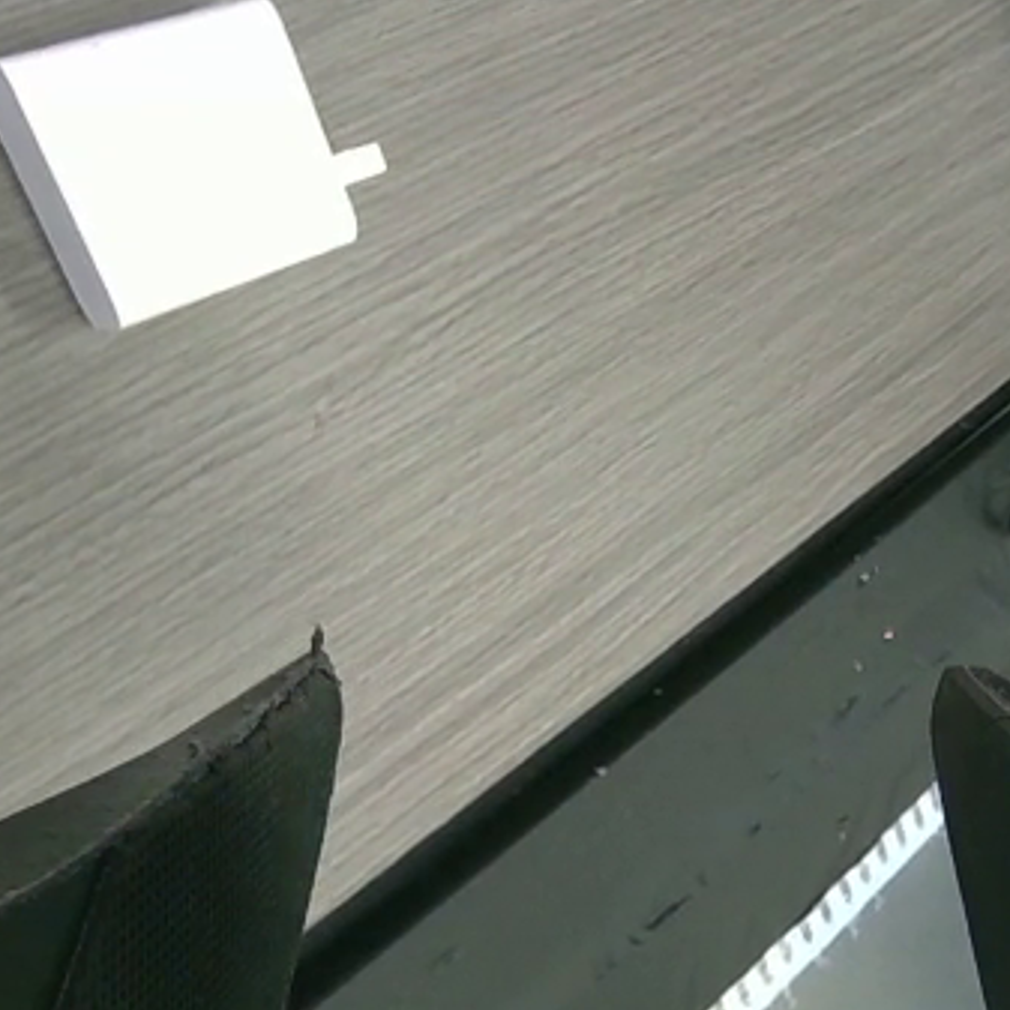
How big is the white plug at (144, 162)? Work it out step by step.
Physical size ≈ 5.9 cm
Endpoints: (34, 204), (309, 101)
Size in pixels = √((309 − 34)² + (204 − 101)²) = 294 px
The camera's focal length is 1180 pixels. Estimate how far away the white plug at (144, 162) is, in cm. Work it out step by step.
Distance from the camera = focal length × physical size ÷ size in pixels = 1180 × 5.9 ÷ 294 = 23.7 cm
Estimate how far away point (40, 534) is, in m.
0.257
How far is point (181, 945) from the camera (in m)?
0.096
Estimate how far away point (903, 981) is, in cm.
47.4
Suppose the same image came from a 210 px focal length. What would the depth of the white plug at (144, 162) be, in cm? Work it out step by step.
Distance from the camera = focal length × physical size ÷ size in pixels = 210 × 5.9 ÷ 294 = 4.2 cm
